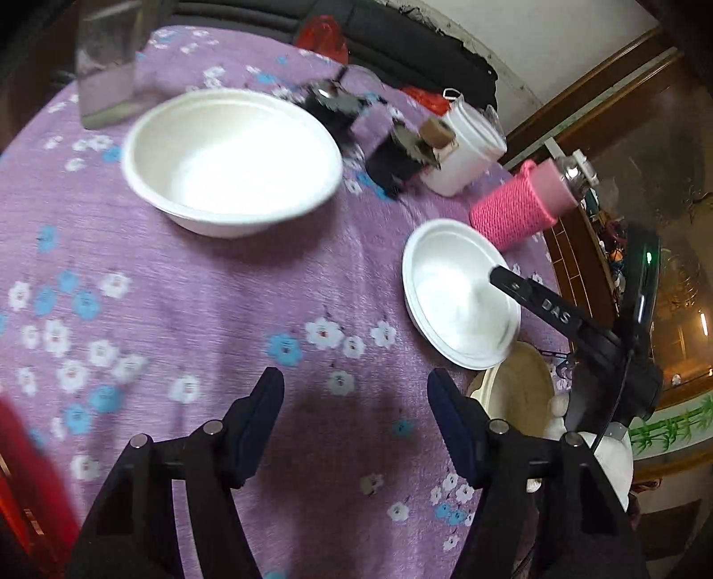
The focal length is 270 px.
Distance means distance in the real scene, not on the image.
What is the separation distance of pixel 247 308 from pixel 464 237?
0.20 m

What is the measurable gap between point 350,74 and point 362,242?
7.10 inches

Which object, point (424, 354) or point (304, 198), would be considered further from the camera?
point (424, 354)

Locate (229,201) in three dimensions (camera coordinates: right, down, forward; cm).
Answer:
(-9.5, -7.4, 18.1)

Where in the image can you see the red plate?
[27,481]

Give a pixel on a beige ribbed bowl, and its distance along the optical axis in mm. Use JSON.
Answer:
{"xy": [521, 387], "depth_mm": 257}

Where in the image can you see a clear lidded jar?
[107, 67]

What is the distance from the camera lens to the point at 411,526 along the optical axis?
0.17 m

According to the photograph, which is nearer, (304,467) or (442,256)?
(304,467)

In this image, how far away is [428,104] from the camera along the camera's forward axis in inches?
30.83

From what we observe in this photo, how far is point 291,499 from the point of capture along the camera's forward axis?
0.14 m

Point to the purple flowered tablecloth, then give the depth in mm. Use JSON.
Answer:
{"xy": [178, 312], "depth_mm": 144}

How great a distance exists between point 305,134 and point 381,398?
0.700 ft

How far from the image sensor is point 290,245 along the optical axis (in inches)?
7.78

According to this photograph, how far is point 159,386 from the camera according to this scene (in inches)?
4.88

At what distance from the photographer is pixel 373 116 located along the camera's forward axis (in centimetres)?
31.8

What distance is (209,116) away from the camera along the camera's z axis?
15.9 centimetres

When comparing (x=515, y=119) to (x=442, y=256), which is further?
(x=515, y=119)

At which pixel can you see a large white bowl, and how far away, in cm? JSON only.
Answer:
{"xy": [231, 160], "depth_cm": 18.7}

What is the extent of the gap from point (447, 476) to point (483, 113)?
1233 millimetres

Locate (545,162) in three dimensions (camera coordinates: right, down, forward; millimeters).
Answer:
(228, -165, 240)

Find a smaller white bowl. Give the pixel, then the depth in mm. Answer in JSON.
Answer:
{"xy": [459, 307], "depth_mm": 256}

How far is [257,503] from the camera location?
5.00 inches
